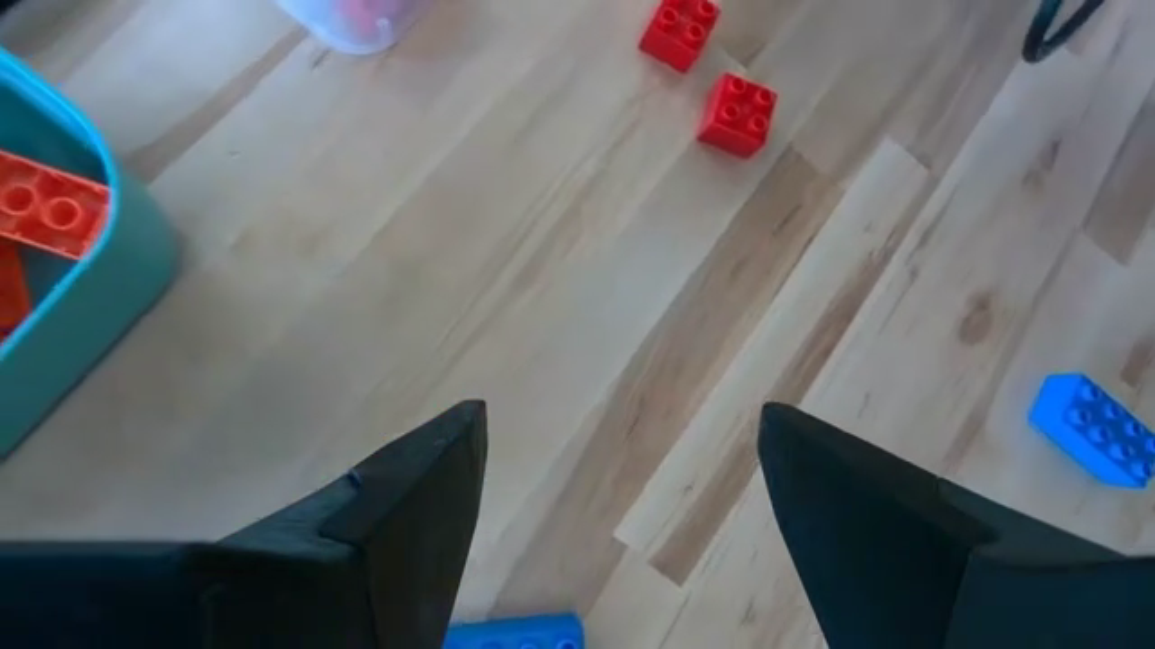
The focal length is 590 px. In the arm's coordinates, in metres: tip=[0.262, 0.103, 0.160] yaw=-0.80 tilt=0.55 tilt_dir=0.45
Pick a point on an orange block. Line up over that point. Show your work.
Orange block: pixel (46, 202)
Where the gripper would land: (532, 429)
Error right in the image ≈ -0.204 m
Error up in the image ≈ 0.092 m
Image right, in the arm's axes = (cos(yaw), sin(yaw)) = (cos(-0.80), sin(-0.80)) = (0.697, -0.717)
Image up, in the arm's axes = (-sin(yaw), cos(yaw)) = (0.717, 0.697)
Move = error right × image right + error up × image up = -0.204 × (0.697, -0.717) + 0.092 × (0.717, 0.697) = (-0.076, 0.210) m
Target = tip + move = (0.262, 0.103) + (-0.076, 0.210) = (0.186, 0.313) m
Length of the move = √((-0.076)² + 0.210²) = 0.223 m
Lined up before moving (within 0.02 m)? 0.223 ≥ 0.02, so no
